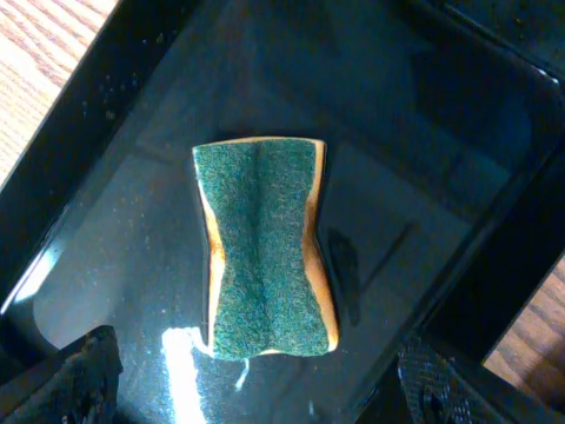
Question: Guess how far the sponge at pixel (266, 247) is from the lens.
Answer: Somewhere near 153 millimetres.

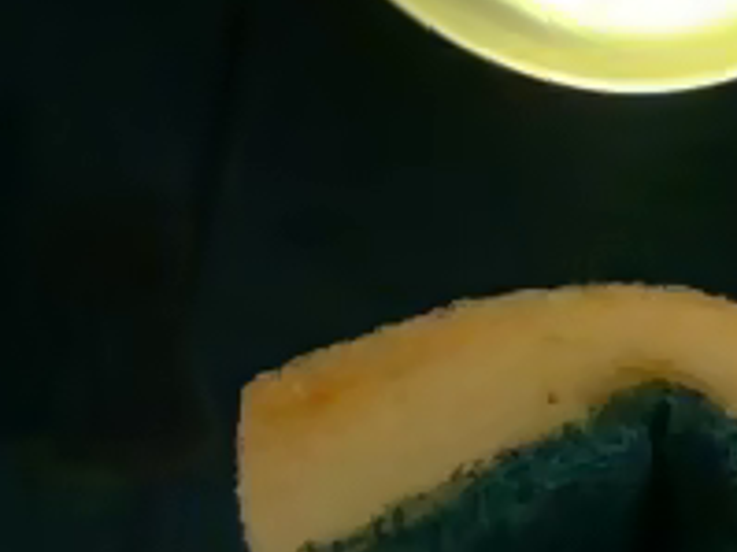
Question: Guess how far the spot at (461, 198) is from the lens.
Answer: Somewhere near 263 millimetres.

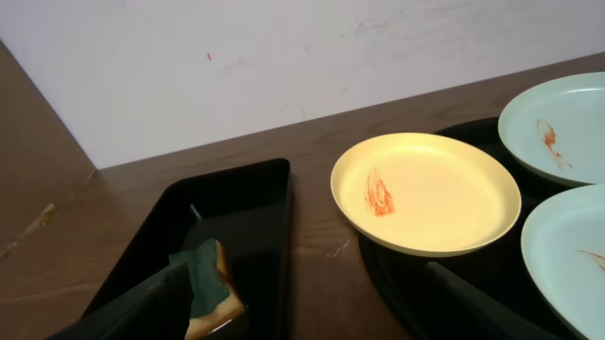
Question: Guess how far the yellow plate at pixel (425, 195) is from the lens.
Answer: Somewhere near 333 millimetres.

